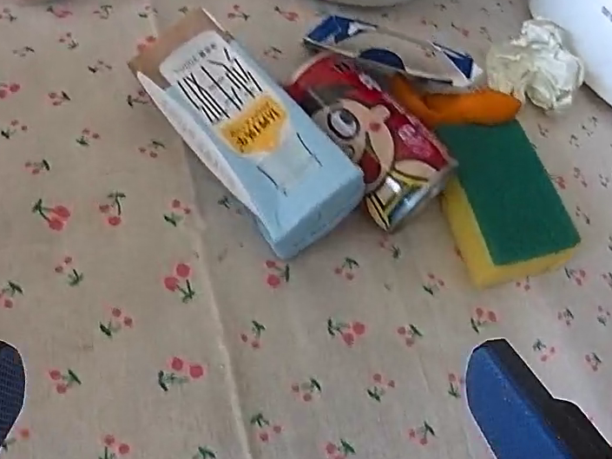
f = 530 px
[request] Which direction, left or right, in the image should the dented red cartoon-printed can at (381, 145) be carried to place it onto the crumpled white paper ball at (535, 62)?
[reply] right
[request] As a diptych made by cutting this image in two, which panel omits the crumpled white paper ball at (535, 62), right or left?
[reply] left
